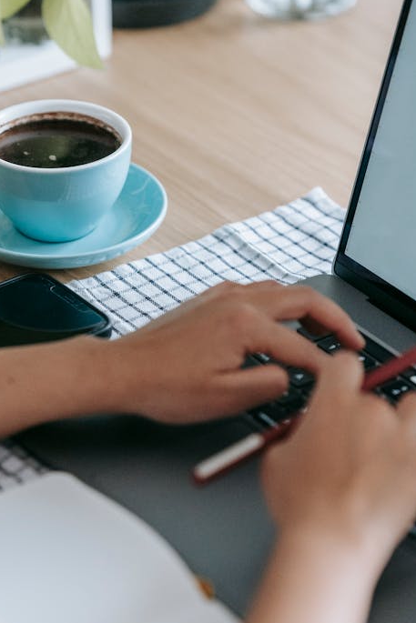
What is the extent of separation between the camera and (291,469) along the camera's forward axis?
1.92 feet

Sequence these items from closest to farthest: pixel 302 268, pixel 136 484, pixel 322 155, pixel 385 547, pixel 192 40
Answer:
pixel 385 547
pixel 136 484
pixel 302 268
pixel 322 155
pixel 192 40

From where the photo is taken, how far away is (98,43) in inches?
47.9

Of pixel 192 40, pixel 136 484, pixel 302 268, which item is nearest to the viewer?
pixel 136 484

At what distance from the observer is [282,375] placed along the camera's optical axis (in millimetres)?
670

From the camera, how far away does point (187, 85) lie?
1.19 metres

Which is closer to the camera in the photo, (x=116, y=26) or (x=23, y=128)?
(x=23, y=128)

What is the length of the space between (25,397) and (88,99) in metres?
0.54

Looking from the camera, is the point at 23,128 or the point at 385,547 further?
the point at 23,128

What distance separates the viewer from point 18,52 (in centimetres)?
118

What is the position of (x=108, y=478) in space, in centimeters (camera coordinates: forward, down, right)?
(68, 10, -6)

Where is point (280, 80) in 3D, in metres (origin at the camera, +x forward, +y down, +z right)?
(1.21, -0.24, 0.08)

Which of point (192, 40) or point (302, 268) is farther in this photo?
point (192, 40)

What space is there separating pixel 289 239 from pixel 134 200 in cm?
14

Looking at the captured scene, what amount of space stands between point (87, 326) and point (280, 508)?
265 millimetres

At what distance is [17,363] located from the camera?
699 mm

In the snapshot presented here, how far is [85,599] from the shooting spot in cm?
57

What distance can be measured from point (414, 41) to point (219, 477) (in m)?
0.32

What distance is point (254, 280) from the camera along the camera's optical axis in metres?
0.90

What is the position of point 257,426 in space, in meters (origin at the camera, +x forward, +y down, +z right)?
(0.70, 0.07, 0.03)

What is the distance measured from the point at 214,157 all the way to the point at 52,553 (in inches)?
21.8

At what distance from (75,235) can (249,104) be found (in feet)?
1.08

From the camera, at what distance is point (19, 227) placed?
91 cm
